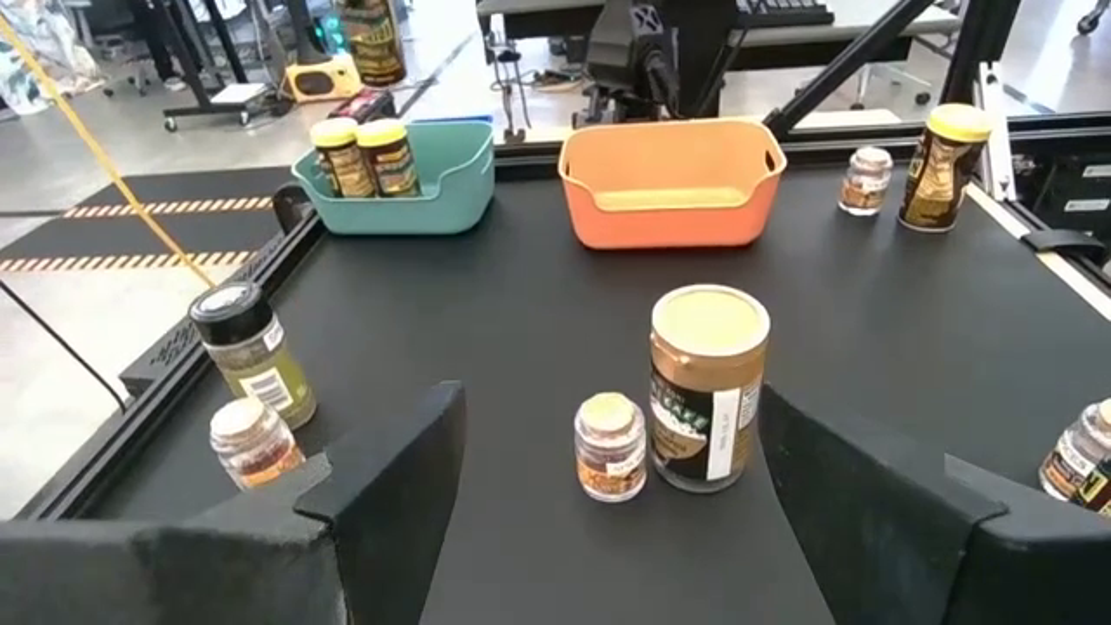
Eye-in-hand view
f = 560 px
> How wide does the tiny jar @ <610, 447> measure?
1.6 inches.
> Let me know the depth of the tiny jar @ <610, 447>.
12.2 inches.
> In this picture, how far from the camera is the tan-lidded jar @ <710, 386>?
11.0 inches.
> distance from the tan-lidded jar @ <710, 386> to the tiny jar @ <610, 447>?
2.6 inches.
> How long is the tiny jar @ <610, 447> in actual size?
2.6 inches.
